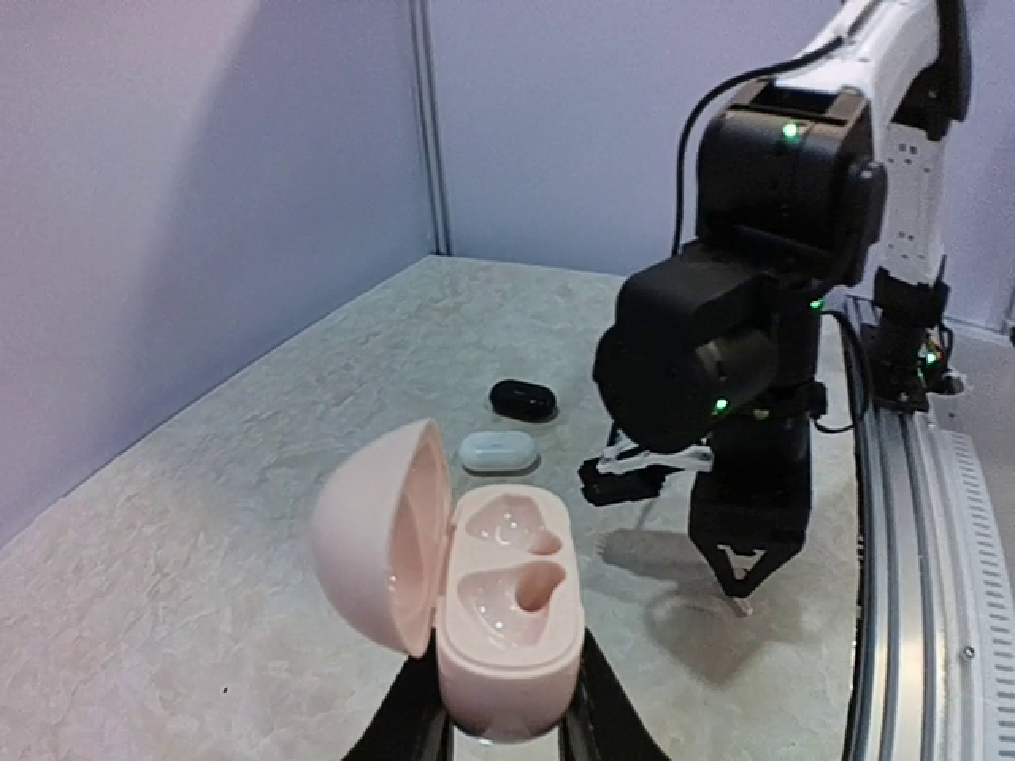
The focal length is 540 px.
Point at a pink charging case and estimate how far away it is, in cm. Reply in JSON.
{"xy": [505, 619], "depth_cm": 7.2}
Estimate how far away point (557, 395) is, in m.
0.55
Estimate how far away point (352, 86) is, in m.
0.74
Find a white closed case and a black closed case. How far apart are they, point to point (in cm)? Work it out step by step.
White closed case: at (498, 452), depth ≈ 45.4 cm
Black closed case: at (525, 398), depth ≈ 51.6 cm
Gap across the image ≈ 5.0 cm
Depth gap = 51.6 − 45.4 = 6.2 cm
Distance = √(gap across the image² + depth gap²) = √(5.0² + 6.2²) = 8.0 cm
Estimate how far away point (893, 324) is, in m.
0.50
